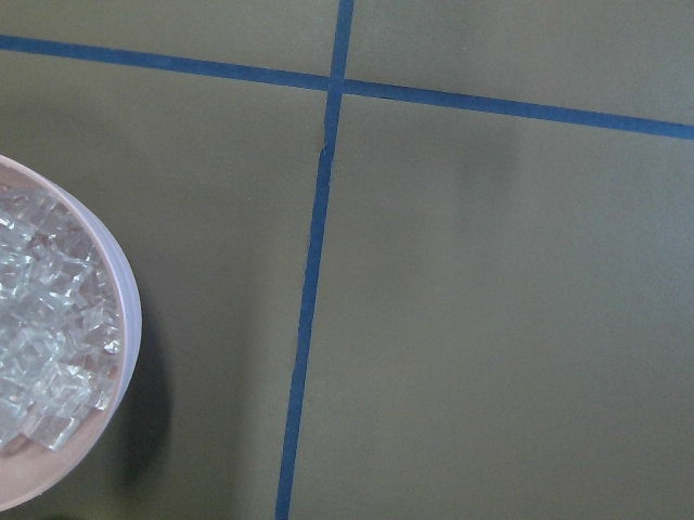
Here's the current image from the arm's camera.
* **the point at (x=643, y=368) depth:** 36.7 centimeters.
* **estimated depth of the point at (x=15, y=346):** 29.7 centimeters.
* **depth at the point at (x=600, y=388):** 36.7 centimeters.
* **the point at (x=98, y=29) camera distance:** 34.8 centimeters.
* **the point at (x=330, y=456) distance from lens:** 36.7 centimeters.
* **lens-to-point at (x=614, y=170) distance:** 35.8 centimeters.
* **the point at (x=670, y=52) distance from lens:** 35.4 centimeters.
